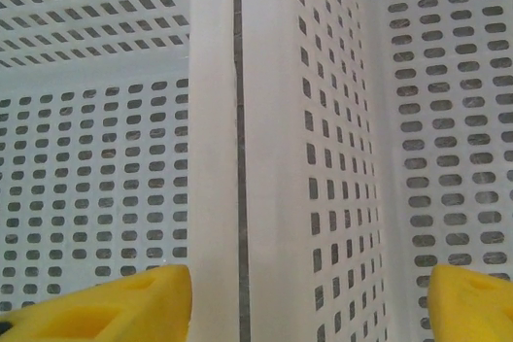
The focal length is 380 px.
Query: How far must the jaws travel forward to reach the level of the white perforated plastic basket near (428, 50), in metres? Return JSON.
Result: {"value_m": 0.133}
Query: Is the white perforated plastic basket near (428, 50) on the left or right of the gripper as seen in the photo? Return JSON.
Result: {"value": "right"}
